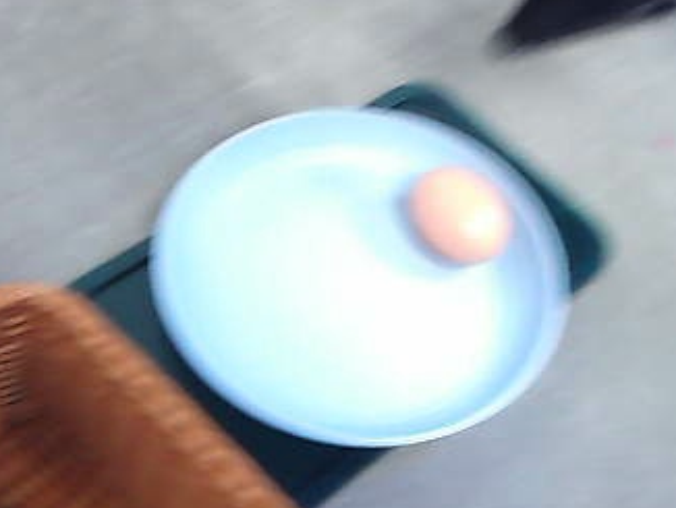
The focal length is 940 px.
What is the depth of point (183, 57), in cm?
57.0
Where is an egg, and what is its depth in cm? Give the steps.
Pixel: (459, 212)
Endpoints: (422, 177), (499, 253)
Apparent span = √((499 − 422)² + (253 − 177)²) = 108 px
Physical span ≈ 5.9 cm
Distance from the camera = focal length × physical span ÷ apparent span = 940 × 5.9 ÷ 108 = 51.4 cm
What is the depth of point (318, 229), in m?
0.513
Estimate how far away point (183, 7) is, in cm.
59.1
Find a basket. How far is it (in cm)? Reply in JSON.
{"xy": [36, 419], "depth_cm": 43.0}
